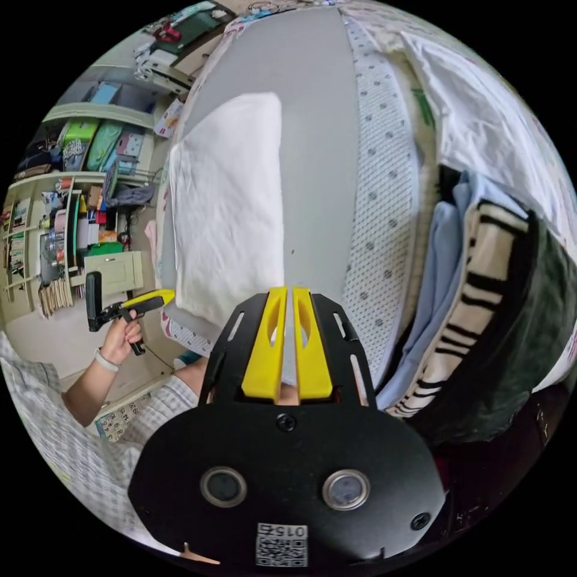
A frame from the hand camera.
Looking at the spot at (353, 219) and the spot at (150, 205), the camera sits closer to the spot at (353, 219).
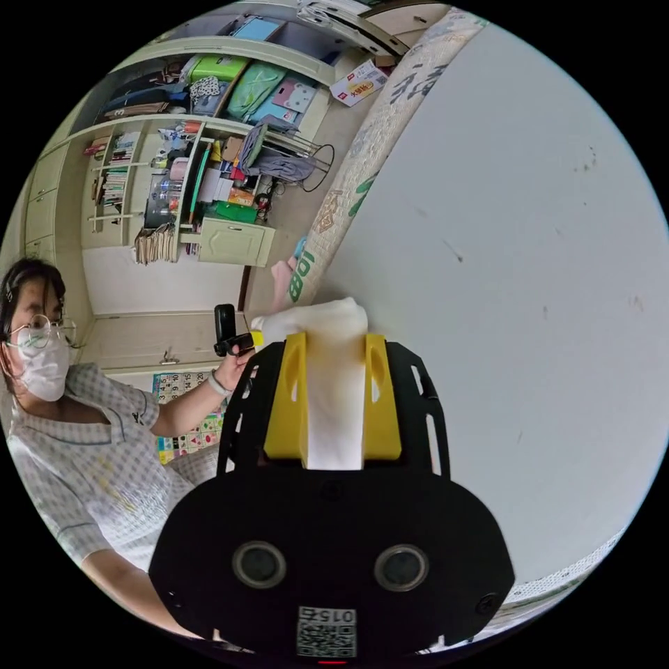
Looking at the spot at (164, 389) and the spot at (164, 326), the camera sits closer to the spot at (164, 389).
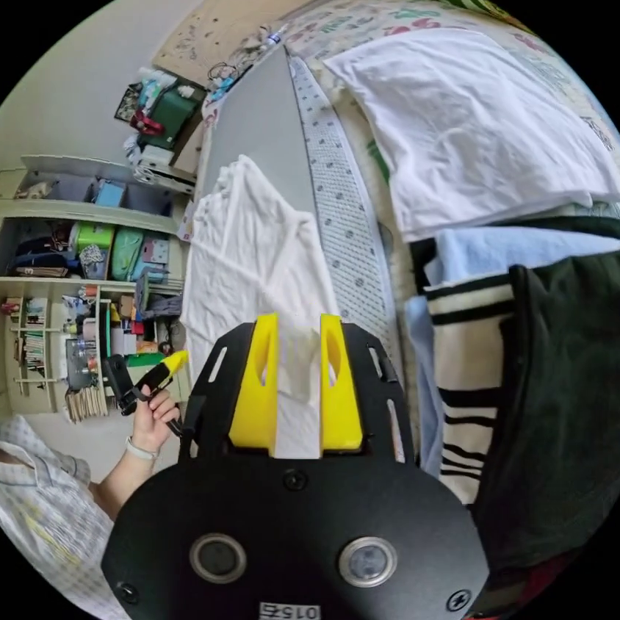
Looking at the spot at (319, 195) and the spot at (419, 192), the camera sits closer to the spot at (419, 192).
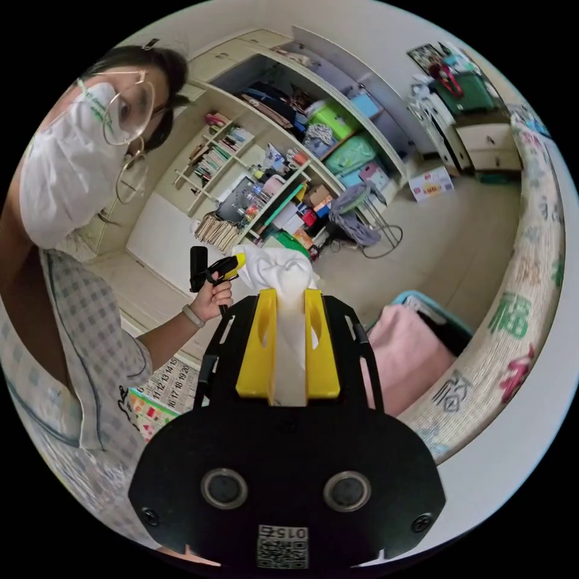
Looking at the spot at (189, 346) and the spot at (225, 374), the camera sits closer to the spot at (225, 374).
